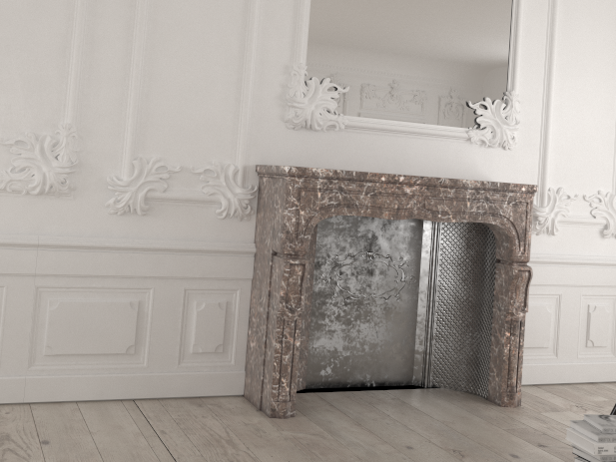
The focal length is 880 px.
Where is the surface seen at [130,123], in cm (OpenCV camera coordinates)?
(-90, -55, 453)

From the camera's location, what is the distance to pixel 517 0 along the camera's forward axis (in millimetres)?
5311

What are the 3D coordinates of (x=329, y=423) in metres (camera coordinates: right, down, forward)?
(0.11, 0.93, 4.44)

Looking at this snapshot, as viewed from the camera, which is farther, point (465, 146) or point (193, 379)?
point (465, 146)

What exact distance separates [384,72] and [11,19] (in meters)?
2.03

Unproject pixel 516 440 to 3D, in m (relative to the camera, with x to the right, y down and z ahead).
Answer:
(1.01, 1.00, 4.33)

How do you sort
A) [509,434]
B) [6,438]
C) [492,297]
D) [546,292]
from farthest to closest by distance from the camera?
[546,292] → [492,297] → [509,434] → [6,438]

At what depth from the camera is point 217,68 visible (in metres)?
4.69

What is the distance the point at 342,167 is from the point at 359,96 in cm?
42

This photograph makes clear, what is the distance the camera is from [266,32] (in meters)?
4.77

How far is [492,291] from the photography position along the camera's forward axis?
5082 millimetres

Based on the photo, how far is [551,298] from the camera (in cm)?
558

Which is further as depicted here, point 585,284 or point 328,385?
point 585,284

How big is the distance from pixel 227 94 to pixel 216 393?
1585 millimetres

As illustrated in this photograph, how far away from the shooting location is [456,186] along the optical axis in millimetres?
4727

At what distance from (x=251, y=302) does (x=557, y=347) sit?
6.78ft

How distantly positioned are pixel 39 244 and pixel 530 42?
312 centimetres

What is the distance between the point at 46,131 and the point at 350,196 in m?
1.54

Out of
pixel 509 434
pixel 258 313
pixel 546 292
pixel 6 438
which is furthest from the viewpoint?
pixel 546 292

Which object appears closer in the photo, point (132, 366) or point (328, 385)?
point (132, 366)

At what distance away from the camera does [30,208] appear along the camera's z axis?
4425mm

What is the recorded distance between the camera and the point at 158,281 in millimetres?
4668

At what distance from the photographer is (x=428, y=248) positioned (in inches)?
210
